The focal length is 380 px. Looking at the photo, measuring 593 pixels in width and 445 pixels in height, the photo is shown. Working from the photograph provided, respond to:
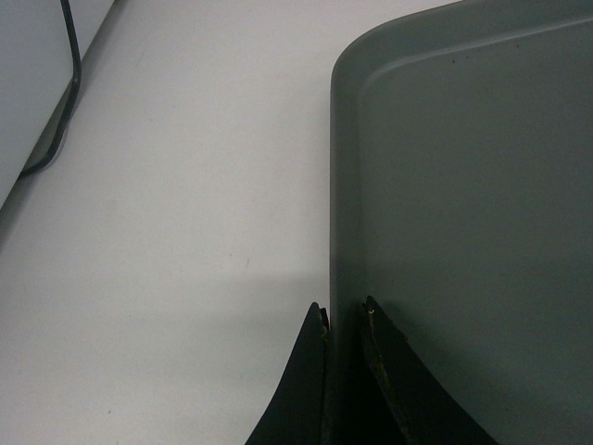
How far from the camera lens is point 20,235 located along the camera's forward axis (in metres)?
0.210

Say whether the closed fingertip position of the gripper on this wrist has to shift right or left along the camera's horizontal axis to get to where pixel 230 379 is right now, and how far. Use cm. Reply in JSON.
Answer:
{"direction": "left", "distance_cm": 3.4}

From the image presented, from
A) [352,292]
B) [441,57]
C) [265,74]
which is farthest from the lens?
[265,74]

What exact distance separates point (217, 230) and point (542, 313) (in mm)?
123

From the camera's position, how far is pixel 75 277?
0.584 ft

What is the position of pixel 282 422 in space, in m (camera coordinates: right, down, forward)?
(-0.004, 0.033, 0.063)

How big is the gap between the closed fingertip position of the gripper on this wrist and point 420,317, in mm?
23

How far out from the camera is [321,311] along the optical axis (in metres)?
0.090

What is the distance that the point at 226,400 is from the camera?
0.406ft

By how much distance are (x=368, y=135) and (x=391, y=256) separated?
0.192 ft

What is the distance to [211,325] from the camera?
140 mm

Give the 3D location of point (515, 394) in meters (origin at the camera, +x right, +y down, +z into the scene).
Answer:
(0.050, 0.039, 0.088)

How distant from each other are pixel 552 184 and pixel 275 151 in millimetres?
114

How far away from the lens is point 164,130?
22.2 centimetres

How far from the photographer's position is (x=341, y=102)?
15.0cm

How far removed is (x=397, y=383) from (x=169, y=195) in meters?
0.153

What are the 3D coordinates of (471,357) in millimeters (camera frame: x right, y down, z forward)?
(43, 33, 95)

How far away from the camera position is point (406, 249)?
0.118 m

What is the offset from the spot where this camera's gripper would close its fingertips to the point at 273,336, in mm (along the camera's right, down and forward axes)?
(-19, 14, 28)

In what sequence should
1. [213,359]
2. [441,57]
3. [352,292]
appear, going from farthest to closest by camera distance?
[441,57]
[213,359]
[352,292]

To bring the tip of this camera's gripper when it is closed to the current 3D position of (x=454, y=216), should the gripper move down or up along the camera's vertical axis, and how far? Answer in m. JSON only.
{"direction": "up", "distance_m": 0.027}

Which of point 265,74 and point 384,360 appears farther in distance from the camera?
point 265,74

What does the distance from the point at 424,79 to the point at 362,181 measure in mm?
58

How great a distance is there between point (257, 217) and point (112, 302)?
7.3cm

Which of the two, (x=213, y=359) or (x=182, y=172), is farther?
(x=182, y=172)

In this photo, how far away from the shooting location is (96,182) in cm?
21.4
